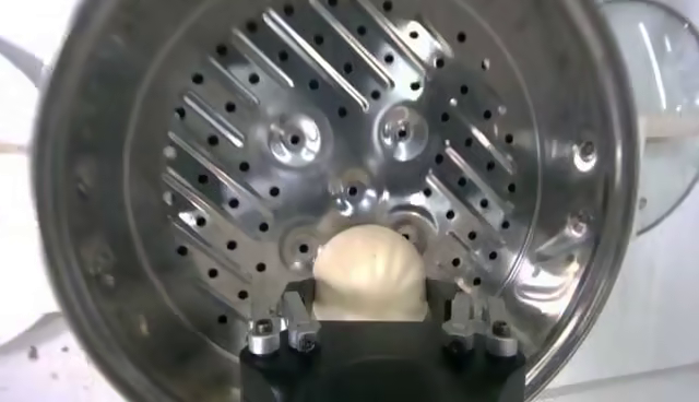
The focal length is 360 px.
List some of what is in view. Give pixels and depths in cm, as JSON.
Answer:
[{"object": "perforated tray", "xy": [329, 120], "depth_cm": 23.4}, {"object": "baozi", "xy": [369, 273], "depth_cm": 22.8}]

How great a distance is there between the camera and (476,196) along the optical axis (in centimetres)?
26.0

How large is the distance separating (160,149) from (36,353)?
0.318 metres

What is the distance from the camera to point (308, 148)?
23.6 centimetres

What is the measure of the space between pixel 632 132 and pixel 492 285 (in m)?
0.136

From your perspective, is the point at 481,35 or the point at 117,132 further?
the point at 481,35

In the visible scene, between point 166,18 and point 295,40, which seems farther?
point 295,40

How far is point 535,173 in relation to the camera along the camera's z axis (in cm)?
26.3

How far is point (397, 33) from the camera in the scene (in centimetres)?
23.1

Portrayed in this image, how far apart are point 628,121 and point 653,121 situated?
0.234m

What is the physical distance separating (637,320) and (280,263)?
52.6 cm

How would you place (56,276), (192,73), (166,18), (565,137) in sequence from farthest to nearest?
(565,137) → (192,73) → (166,18) → (56,276)

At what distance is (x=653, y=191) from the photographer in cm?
45.5

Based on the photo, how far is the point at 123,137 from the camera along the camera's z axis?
0.199 m

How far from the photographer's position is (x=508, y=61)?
0.799 ft

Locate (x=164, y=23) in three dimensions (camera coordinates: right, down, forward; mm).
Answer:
(-103, -97, 192)

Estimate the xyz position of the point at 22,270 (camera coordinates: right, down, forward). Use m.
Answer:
(-0.322, 0.066, 0.345)

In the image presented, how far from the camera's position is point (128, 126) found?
200 mm
